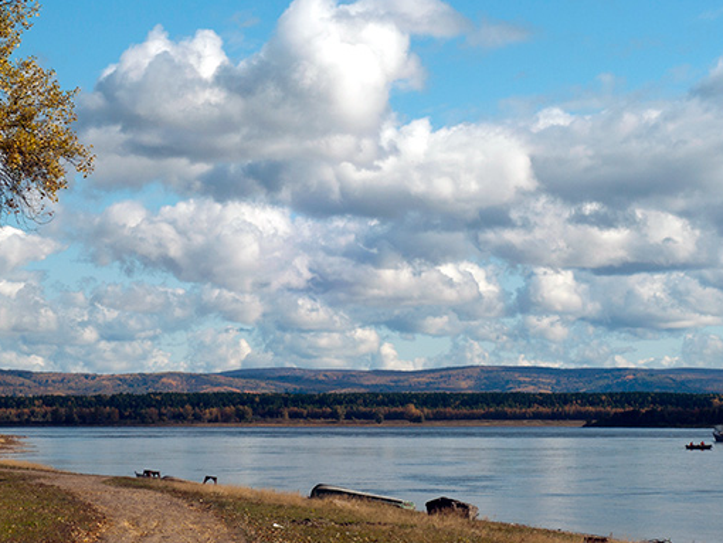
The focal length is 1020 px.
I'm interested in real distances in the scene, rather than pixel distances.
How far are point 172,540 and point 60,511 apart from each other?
24.9ft

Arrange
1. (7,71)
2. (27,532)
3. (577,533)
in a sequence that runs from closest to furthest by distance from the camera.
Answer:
(7,71) < (27,532) < (577,533)

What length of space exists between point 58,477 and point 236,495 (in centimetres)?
1128

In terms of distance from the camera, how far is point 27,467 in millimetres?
61943

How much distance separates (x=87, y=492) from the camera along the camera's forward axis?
43378 millimetres

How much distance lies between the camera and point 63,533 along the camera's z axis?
29508mm

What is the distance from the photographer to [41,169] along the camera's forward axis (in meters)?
19.1

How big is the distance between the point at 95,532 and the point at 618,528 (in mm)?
33220

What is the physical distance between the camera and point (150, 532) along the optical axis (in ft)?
102

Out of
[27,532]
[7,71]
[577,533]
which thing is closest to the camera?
[7,71]

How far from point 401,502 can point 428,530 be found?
47.2 ft

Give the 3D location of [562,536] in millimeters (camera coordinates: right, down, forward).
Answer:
(8016, 10568, 40574)

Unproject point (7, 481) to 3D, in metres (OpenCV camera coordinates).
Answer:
(-15.77, 9.35, 46.10)

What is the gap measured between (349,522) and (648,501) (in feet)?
134

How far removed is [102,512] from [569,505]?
3861 centimetres

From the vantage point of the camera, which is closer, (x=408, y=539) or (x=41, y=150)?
(x=41, y=150)

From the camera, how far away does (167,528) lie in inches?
1268

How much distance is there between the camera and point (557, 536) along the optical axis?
132 feet

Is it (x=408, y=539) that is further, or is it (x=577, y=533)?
(x=577, y=533)

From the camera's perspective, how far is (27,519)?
31.5 meters

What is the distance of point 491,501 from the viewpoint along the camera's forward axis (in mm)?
68236

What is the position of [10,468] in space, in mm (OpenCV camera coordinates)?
(-19686, 11057, 58011)

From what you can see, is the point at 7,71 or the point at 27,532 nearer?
the point at 7,71
